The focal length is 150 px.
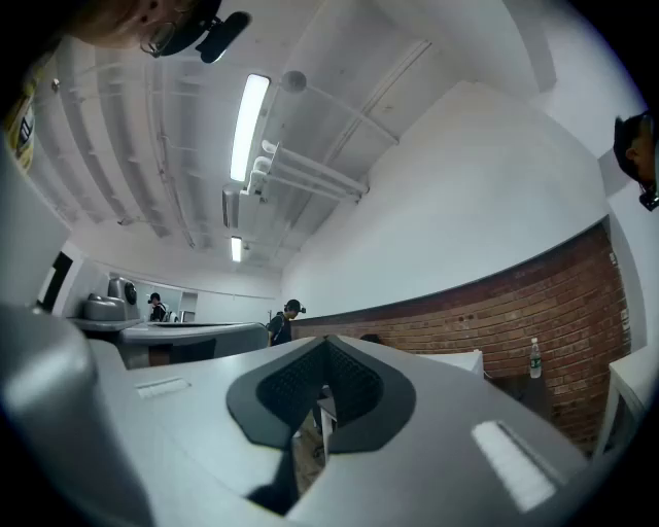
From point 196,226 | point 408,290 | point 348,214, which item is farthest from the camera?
point 196,226

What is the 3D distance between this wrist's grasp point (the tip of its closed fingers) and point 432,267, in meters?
1.235

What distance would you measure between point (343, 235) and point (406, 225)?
1.013 meters

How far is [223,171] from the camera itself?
194.8 centimetres

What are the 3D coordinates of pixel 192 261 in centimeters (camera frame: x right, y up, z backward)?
(-392.7, -3.4, -361.5)

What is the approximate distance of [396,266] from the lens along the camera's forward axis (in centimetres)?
134.4

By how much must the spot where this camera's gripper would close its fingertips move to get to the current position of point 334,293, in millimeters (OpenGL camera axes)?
(81, -417, -2065)

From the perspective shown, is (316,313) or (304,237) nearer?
(316,313)

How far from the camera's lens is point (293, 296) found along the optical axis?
3.624 metres

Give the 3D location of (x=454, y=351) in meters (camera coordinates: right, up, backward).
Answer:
(0.931, -0.673, -0.867)

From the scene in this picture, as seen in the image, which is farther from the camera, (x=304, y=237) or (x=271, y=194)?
(x=304, y=237)

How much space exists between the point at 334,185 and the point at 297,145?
2.448ft

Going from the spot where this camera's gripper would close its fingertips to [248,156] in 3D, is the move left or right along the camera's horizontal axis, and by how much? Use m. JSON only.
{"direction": "left", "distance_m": 0.870}

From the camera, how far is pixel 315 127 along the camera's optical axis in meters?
1.513

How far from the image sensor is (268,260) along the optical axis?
436.3 cm

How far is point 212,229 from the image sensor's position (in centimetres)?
309.0

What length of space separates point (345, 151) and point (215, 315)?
4675 mm

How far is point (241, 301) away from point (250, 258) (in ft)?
4.085

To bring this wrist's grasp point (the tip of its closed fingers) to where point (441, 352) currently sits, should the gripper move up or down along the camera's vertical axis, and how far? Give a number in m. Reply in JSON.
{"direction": "down", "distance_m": 0.665}

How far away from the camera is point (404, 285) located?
1.247m

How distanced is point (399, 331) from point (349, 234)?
1337 millimetres

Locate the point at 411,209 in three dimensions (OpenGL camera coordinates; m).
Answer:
(0.752, 0.470, -1.285)

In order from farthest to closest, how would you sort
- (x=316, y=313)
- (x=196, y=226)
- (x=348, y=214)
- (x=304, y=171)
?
(x=196, y=226) > (x=316, y=313) > (x=348, y=214) > (x=304, y=171)

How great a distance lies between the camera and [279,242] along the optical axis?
3.502m

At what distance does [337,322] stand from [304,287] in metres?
1.180

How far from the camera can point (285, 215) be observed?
2871mm
